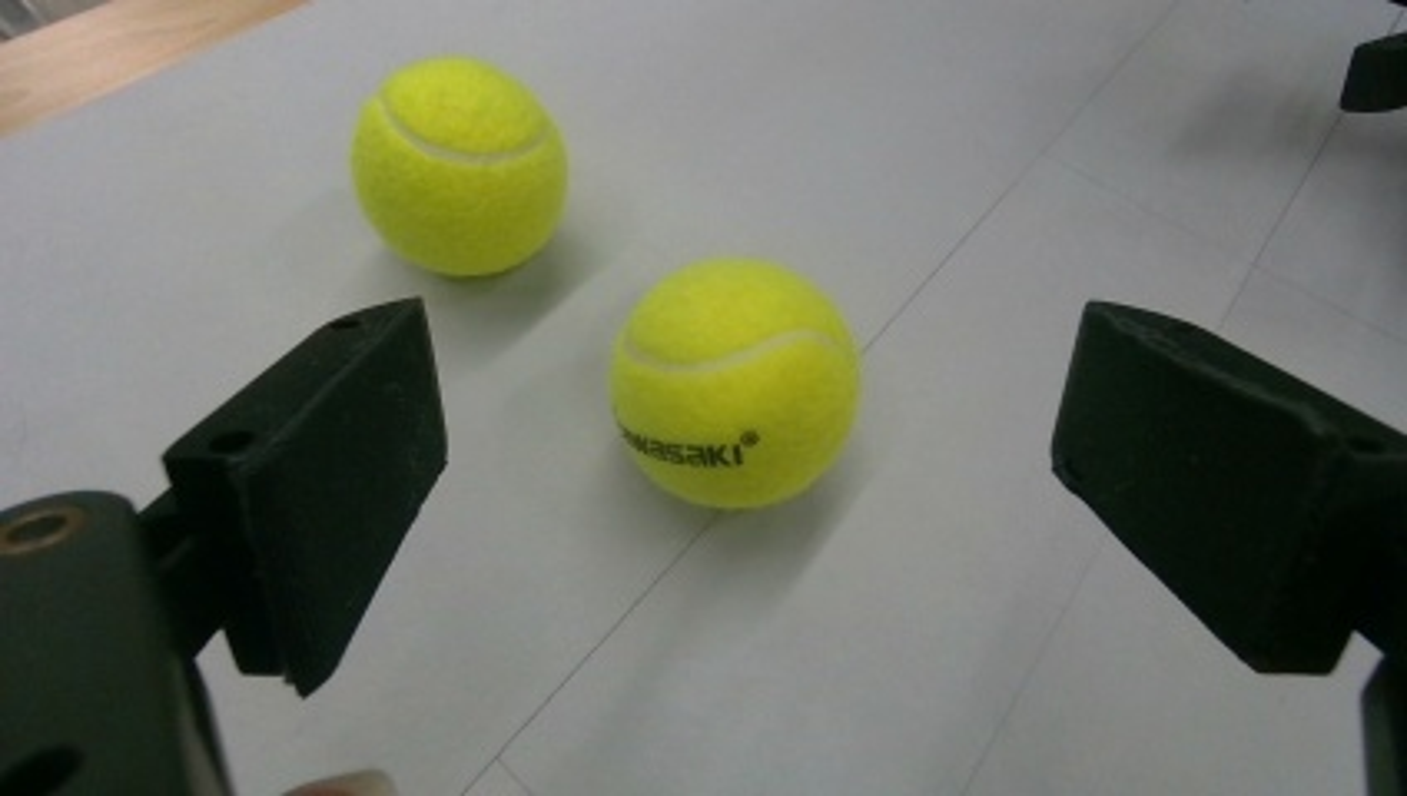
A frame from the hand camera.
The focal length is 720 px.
**Question:** Teleop here, how wide is the tennis ball at <456, 140> so I can set the jaws (centimeters)?
**Answer:** 6.1 centimeters wide.

**Question:** Along the viewing direction, how far away is the tennis ball at <456, 140> (centimeters)?
**Answer:** About 20.0 centimeters.

